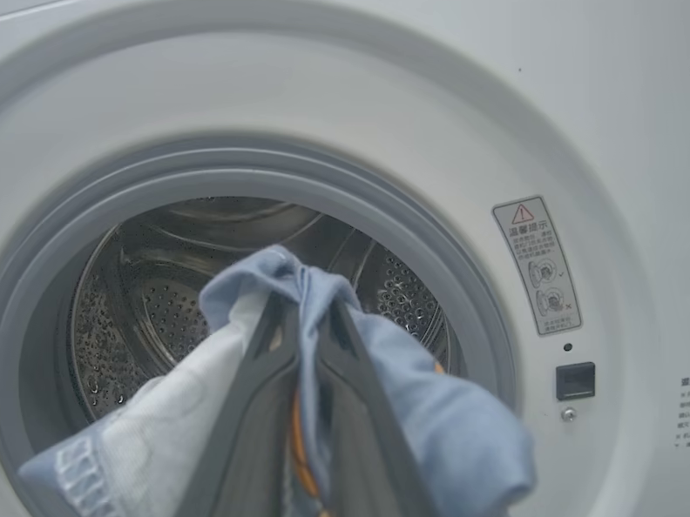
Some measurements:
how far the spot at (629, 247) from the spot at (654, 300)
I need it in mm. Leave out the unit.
33
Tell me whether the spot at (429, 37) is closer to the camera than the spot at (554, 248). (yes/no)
Yes.
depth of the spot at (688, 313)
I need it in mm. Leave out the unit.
228
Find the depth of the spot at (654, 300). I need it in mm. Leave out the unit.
226
